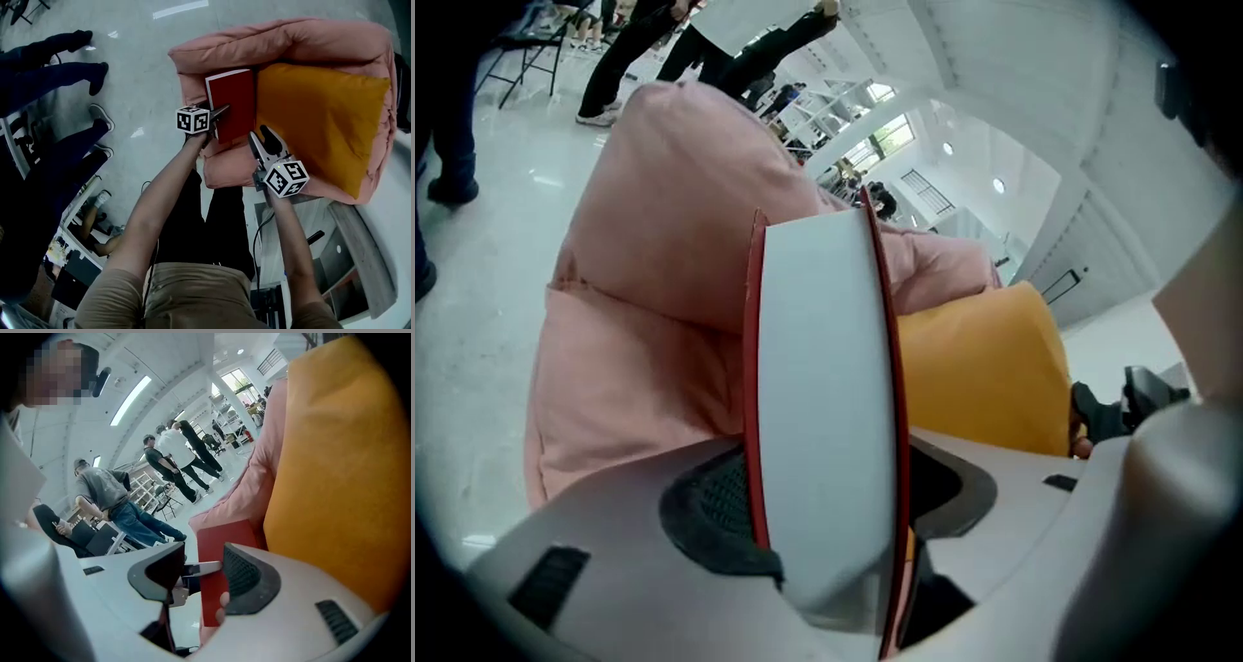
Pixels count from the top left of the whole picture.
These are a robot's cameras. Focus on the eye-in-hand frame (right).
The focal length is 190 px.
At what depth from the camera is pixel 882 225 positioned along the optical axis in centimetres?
26.6

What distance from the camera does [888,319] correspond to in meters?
0.083

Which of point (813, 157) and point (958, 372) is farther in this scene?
point (813, 157)

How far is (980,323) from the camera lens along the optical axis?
9.60 inches

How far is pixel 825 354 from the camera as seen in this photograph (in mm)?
83

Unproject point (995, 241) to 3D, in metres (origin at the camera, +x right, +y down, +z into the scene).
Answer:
(4.407, -2.426, 3.912)

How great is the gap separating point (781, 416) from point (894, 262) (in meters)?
0.269

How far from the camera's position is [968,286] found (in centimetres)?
36.4

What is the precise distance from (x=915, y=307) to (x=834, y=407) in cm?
32.9

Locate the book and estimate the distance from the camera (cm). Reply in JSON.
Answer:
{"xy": [818, 389], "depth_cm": 8.1}

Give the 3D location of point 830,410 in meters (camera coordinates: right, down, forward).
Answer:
(0.001, 0.032, 0.078)

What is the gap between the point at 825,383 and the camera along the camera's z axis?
8.1 cm

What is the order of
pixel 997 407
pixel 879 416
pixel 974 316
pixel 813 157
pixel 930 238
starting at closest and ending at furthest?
pixel 879 416, pixel 997 407, pixel 974 316, pixel 930 238, pixel 813 157

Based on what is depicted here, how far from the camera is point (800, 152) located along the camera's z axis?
2.440 metres

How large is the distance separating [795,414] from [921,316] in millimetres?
263

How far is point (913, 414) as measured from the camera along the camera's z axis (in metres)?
0.218

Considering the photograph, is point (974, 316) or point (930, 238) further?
point (930, 238)

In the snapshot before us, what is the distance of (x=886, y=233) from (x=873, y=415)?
0.916 ft
